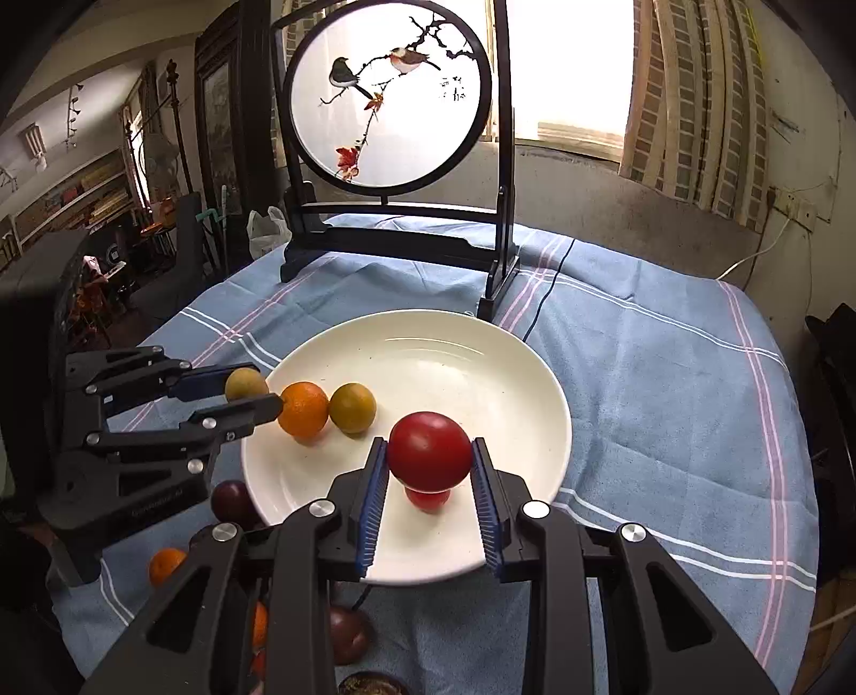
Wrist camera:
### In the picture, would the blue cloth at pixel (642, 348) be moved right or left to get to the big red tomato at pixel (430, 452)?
left

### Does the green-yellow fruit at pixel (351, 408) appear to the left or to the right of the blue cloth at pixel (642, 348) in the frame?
left

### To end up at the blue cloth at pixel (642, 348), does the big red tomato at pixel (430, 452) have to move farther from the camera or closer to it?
farther

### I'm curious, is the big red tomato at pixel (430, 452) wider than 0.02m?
yes

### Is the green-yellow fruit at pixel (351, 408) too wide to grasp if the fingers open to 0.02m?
yes

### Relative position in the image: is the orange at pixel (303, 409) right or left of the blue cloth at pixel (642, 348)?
left

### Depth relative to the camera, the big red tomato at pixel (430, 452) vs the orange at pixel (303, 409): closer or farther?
closer

